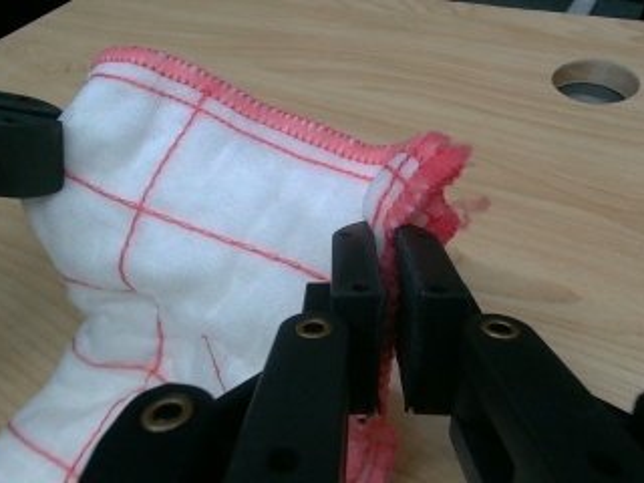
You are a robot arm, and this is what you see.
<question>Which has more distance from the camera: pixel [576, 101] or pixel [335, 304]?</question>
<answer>pixel [576, 101]</answer>
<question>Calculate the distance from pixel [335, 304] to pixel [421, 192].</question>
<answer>3.2 centimetres</answer>
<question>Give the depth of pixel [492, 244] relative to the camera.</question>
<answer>20.5 centimetres</answer>
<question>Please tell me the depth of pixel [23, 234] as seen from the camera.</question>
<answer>26.6 centimetres</answer>
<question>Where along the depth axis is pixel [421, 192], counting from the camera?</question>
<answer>8.9 centimetres</answer>
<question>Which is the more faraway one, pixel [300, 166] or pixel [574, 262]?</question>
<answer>pixel [574, 262]</answer>
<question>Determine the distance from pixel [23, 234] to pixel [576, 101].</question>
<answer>34.3 centimetres</answer>
